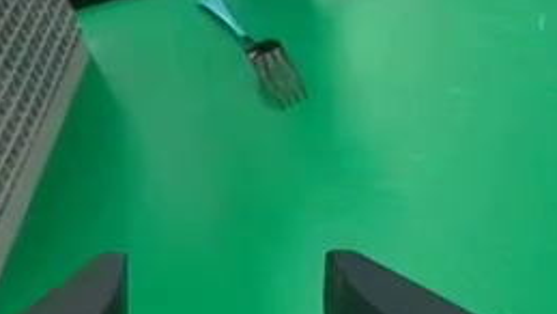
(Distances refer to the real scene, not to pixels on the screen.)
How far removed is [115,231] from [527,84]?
27.0cm

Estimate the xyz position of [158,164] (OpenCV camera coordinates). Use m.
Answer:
(-0.084, 0.005, 0.477)

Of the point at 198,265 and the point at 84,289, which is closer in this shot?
the point at 84,289

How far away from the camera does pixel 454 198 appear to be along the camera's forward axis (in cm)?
39.5

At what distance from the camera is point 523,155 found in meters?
0.408

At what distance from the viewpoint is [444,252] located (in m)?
0.372

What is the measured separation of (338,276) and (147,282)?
31.6 cm

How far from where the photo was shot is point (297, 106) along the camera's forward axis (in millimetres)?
486

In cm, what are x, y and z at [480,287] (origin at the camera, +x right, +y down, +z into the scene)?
(9.5, 6.3, 35.2)

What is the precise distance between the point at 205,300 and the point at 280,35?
251 mm

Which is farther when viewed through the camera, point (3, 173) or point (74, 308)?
point (3, 173)

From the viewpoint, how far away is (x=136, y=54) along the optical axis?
1.939ft

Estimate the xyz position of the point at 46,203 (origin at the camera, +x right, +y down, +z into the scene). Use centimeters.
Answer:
(-16.5, 3.3, 47.5)

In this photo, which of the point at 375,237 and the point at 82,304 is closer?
the point at 82,304

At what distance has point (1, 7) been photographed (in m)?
0.474

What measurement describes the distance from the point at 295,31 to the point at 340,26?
0.036m

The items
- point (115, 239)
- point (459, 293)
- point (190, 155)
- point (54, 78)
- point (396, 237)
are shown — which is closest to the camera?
point (459, 293)

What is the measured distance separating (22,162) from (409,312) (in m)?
0.438

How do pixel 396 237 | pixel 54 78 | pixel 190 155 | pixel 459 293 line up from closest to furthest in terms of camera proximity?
pixel 459 293 → pixel 396 237 → pixel 190 155 → pixel 54 78

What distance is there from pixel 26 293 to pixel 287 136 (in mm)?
195

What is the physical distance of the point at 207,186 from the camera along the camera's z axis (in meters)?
0.450

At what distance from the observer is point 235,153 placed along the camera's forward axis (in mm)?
465

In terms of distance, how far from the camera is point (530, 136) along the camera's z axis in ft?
1.364
